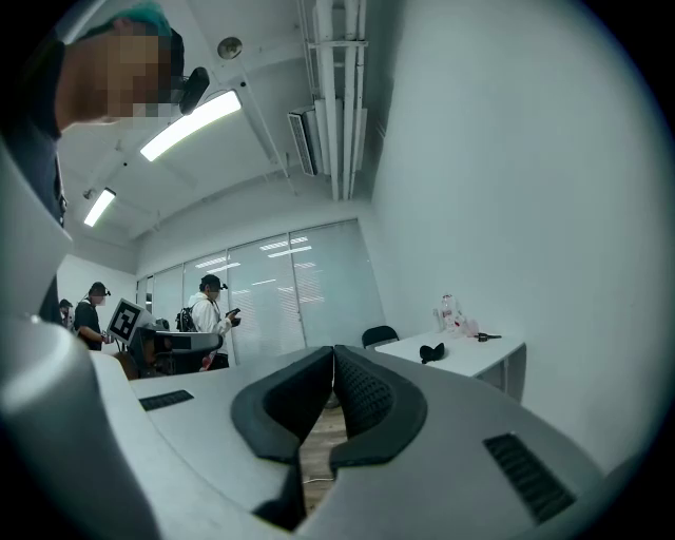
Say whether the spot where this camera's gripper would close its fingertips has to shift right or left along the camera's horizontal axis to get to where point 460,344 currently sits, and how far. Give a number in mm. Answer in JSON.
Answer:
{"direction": "right", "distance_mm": 760}

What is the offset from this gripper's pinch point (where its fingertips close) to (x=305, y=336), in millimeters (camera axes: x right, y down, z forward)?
(-391, 896, 1964)

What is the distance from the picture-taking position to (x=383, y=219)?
2.120m

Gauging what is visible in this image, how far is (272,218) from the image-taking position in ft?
8.243

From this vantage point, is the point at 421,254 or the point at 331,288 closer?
the point at 421,254

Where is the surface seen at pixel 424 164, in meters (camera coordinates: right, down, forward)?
(0.670, -0.774, 0.965)

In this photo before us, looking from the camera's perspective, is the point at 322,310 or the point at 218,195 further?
the point at 218,195

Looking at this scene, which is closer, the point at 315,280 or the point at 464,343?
the point at 464,343

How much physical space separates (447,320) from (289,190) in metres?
2.899

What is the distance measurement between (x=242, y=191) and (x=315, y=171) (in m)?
1.698

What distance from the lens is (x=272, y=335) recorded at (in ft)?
6.878

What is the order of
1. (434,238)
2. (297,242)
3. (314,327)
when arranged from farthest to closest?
(297,242) → (314,327) → (434,238)

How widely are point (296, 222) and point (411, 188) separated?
1.783 meters

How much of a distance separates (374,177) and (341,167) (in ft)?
1.642

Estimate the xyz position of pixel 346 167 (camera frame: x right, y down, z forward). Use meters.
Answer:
(0.159, -1.315, 1.868)

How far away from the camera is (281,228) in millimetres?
2463

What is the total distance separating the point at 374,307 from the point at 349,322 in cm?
40.0

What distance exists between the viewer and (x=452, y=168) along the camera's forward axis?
28.41 inches

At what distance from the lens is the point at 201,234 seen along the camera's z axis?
2.529 m

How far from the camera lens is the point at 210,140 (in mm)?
1537

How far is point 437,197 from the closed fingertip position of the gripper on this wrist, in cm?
124.2

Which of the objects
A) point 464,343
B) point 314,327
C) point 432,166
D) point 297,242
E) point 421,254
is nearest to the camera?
point 464,343

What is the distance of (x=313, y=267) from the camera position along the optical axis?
2.299m

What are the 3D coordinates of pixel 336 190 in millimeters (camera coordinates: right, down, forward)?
(41, -1182, 2276)

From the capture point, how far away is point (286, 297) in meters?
2.213

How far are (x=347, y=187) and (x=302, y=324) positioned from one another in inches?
83.06

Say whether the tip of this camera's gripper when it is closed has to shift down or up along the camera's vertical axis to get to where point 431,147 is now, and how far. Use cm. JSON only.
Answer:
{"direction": "up", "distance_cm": 87.1}
